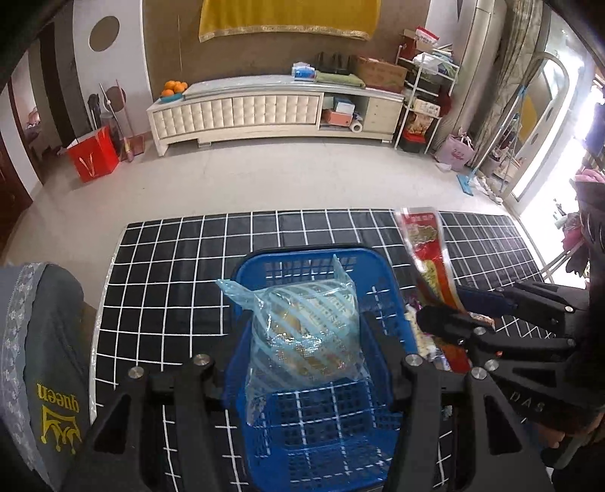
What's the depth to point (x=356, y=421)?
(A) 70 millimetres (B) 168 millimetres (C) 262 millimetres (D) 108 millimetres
(C) 262 millimetres
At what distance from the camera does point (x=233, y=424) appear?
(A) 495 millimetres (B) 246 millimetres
(B) 246 millimetres
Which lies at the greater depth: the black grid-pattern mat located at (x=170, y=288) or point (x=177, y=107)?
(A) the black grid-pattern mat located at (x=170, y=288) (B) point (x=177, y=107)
(B) point (x=177, y=107)
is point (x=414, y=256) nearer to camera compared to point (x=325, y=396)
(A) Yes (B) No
(A) Yes
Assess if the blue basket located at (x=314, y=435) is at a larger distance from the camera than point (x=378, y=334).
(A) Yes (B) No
(A) Yes
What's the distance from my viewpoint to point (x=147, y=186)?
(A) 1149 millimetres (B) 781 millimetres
(A) 1149 millimetres
